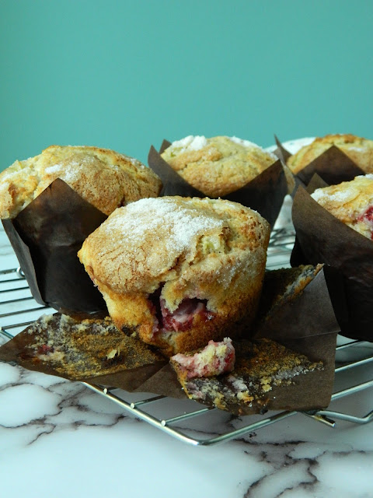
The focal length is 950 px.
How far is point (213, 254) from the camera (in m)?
0.409
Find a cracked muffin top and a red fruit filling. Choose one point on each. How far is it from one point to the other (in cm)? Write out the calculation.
Cracked muffin top: pixel (217, 162), depth ~ 55.3 cm
Red fruit filling: pixel (179, 313), depth ~ 41.5 cm
Offset across the image ~ 8.2 cm
Depth offset = 55.3 - 41.5 = 13.8 cm
Straight-line distance = sqrt(offset across the image**2 + depth offset**2) = sqrt(8.2**2 + 13.8**2) = 16.1 cm
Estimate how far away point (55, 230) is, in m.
0.476
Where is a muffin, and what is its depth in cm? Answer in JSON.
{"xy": [179, 269], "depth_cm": 40.6}
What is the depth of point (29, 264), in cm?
49.1
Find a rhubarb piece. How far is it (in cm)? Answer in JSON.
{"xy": [206, 360], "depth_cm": 38.3}
